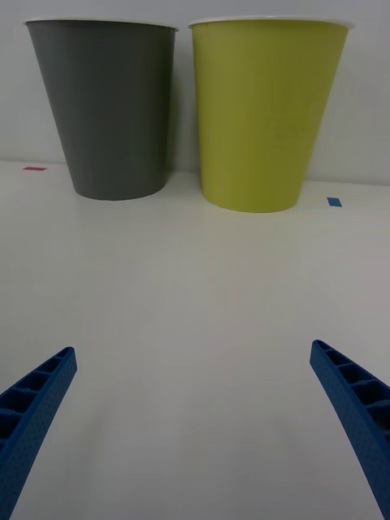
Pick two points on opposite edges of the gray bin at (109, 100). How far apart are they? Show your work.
True size ≈ 23.2 cm
Edges: (91, 197), (101, 21)
Apparent size = sqrt((101 - 91)^2 + (197 - 21)^2) = 176 px
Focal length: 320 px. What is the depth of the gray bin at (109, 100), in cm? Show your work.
Distance from the camera = focal length * true size / apparent size = 320 * 23.2 / 176 = 42.2 cm
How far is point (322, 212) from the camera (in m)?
0.477
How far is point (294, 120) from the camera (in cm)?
39.9
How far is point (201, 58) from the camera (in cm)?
39.9
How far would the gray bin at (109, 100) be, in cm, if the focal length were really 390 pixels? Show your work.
Distance from the camera = focal length * true size / apparent size = 390 * 23.2 / 176 = 51.4 cm
